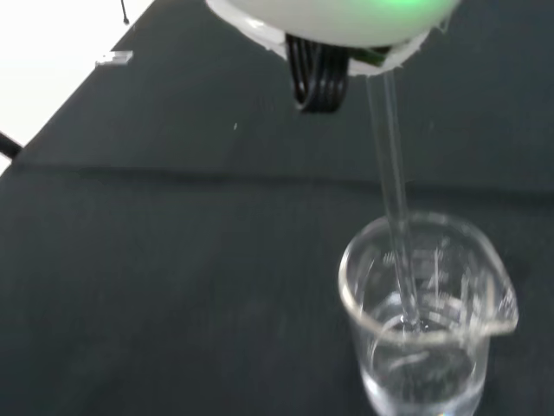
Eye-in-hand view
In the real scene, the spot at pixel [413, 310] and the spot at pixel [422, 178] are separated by 13.9 cm, point to point.
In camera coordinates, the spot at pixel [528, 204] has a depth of 36.5 cm.
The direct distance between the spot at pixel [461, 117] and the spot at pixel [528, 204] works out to 10.7 cm.
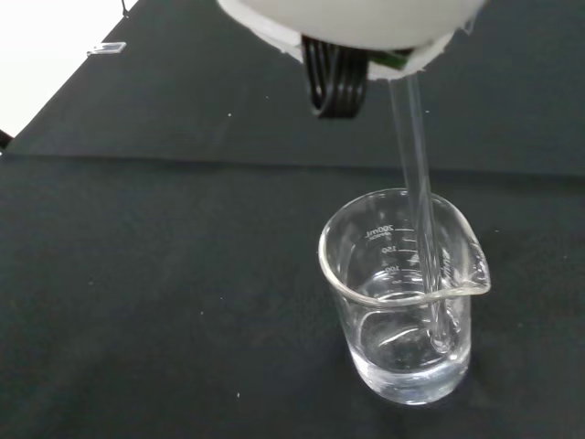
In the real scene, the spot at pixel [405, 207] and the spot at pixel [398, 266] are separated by 4.2 cm, point to point.
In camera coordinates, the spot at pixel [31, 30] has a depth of 252.5 cm.
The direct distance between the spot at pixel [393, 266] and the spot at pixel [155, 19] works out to 51.4 cm.
